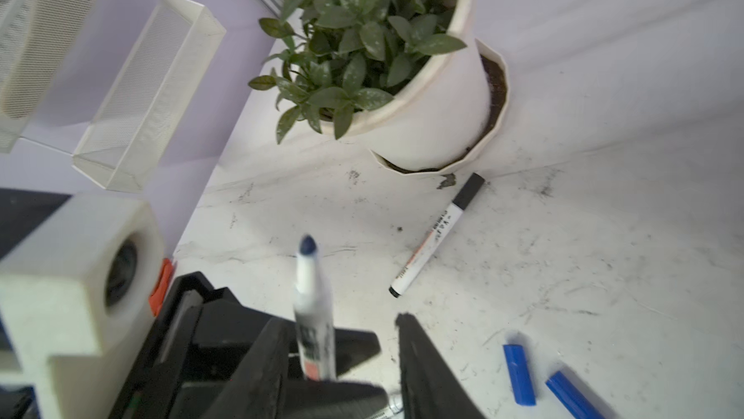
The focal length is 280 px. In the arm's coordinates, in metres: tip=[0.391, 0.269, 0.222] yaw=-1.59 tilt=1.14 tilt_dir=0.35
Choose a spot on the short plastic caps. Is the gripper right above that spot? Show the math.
Short plastic caps: at (519, 374)
Spot straight below the gripper: (335, 329)
Error right in the image ≈ 0.021 m
Error up in the image ≈ -0.020 m
Image right, in the arm's axes = (cos(yaw), sin(yaw)) = (cos(-1.59), sin(-1.59)) = (-0.019, -1.000)
Image up, in the arm's axes = (-sin(yaw), cos(yaw)) = (1.000, -0.019)
Move = error right × image right + error up × image up = 0.021 × (-0.019, -1.000) + (-0.020) × (1.000, -0.019) = (-0.020, -0.021) m
Target = tip + move = (0.391, 0.269) + (-0.020, -0.021) = (0.371, 0.248) m
Length of the move = √((-0.020)² + (-0.021)²) = 0.029 m
Lined up (within 0.02 m)? 0.029 ≥ 0.02, so no
